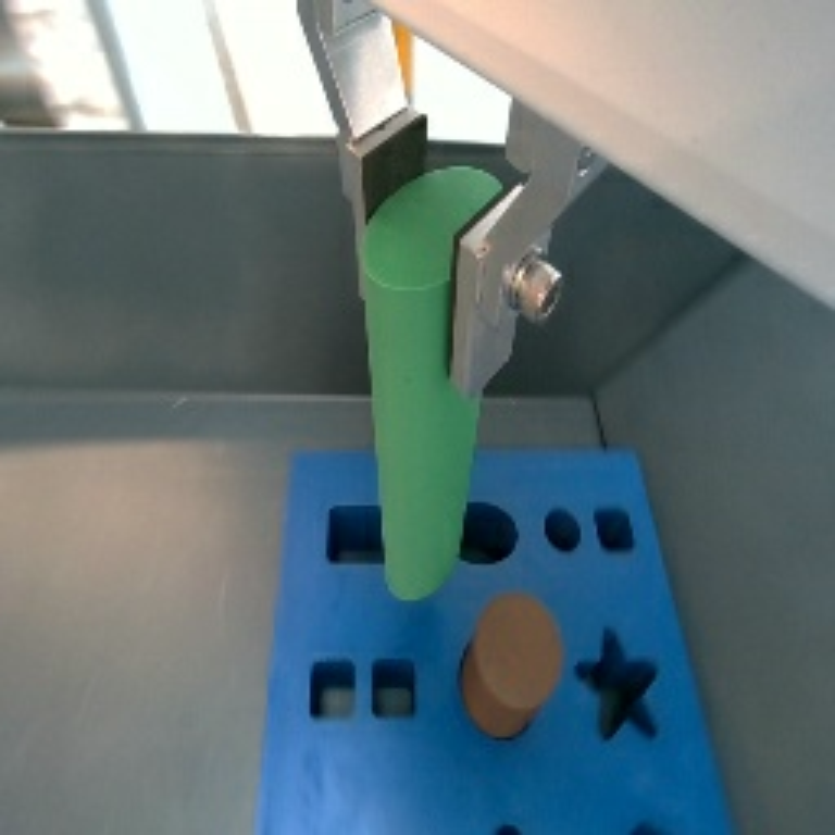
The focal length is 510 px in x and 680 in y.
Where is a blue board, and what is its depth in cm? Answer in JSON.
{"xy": [370, 732], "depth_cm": 25.9}
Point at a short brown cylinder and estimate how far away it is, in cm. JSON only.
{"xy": [510, 667], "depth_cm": 22.7}
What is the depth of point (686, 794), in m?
0.25
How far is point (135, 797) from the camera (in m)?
0.28
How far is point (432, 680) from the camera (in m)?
0.27
